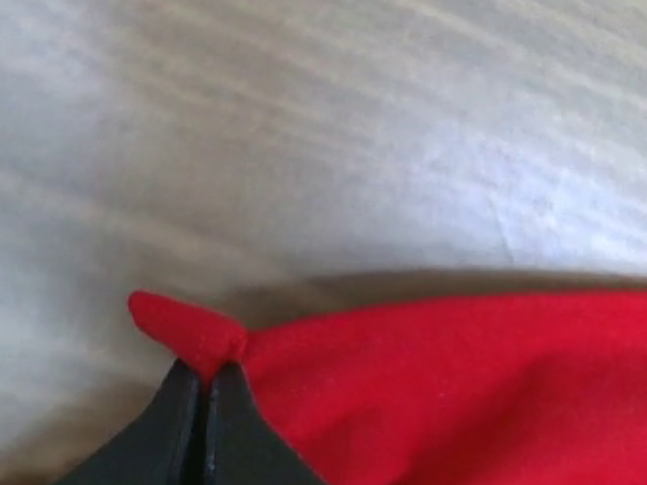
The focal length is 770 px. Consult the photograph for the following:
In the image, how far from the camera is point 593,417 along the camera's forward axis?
0.597 ft

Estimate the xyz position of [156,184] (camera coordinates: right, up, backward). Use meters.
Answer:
(-0.035, 0.012, -0.157)

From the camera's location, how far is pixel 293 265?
0.167 metres

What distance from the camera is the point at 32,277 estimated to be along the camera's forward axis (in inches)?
6.17

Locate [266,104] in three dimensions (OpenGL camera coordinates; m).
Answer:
(-0.012, 0.028, -0.157)

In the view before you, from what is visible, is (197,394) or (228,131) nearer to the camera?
(197,394)

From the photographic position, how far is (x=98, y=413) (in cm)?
16.7

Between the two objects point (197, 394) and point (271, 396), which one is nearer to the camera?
point (197, 394)

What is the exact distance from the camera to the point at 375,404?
17.4cm

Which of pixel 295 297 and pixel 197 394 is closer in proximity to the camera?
pixel 197 394

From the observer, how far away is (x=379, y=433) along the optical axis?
0.176 m

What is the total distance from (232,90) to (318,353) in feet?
0.193

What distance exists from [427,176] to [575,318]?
48 millimetres

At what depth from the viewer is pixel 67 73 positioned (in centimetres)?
14.8

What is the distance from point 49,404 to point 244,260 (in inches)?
2.16

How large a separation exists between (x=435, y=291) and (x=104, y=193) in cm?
7.6

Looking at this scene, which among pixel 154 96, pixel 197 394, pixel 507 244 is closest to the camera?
pixel 197 394

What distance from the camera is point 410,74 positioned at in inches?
6.35

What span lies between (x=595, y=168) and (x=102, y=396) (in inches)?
4.73

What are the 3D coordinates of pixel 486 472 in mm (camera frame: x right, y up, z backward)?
(38, -54, -180)

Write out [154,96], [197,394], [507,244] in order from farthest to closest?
[507,244] > [154,96] > [197,394]

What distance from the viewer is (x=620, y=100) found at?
0.171 meters
